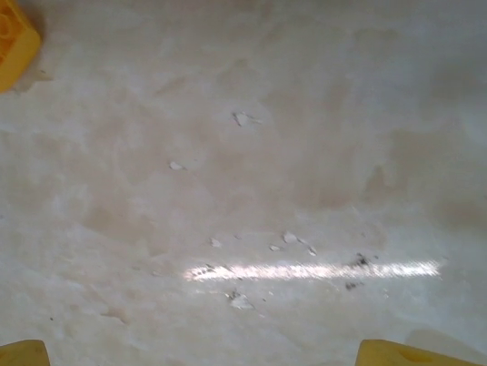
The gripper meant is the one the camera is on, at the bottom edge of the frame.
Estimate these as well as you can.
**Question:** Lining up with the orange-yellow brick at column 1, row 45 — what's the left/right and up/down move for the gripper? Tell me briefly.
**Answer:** About 4.9in left and 3.0in up.

